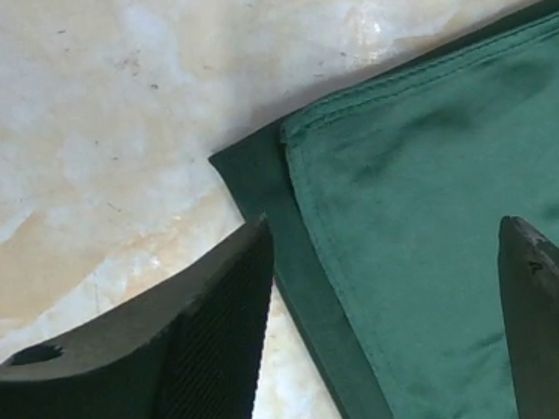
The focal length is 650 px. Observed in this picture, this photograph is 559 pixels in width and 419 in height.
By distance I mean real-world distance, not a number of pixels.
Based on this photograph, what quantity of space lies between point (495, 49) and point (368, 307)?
3.98 inches

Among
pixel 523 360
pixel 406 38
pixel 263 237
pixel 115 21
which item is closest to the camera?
pixel 523 360

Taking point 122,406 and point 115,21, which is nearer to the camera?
point 122,406

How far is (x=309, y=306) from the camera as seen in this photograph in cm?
22.1

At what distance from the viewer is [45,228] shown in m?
0.20

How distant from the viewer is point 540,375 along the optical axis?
0.345 ft

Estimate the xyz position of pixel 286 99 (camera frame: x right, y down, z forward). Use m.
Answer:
(0.003, -0.036, 0.208)

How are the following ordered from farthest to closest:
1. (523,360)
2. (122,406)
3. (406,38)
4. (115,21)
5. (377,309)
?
(377,309), (406,38), (115,21), (523,360), (122,406)

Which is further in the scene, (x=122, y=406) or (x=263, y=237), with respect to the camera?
(x=263, y=237)

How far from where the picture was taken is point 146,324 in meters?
0.09

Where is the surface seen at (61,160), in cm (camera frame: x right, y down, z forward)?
(-6.2, -1.5, 19.8)

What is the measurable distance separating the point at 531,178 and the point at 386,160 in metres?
0.06

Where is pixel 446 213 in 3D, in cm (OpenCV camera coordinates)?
(6.1, 0.2, 23.0)

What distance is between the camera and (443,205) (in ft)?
0.75

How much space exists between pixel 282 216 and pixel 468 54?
83mm

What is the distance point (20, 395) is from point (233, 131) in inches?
6.29

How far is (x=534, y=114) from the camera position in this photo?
0.743ft

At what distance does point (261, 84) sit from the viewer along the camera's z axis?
20.5 centimetres

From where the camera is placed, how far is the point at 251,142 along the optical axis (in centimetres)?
20.7

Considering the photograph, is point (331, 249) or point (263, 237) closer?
point (263, 237)

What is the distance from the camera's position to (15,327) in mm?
209

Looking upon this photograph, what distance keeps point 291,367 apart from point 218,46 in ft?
0.37

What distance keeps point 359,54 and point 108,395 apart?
16.4cm
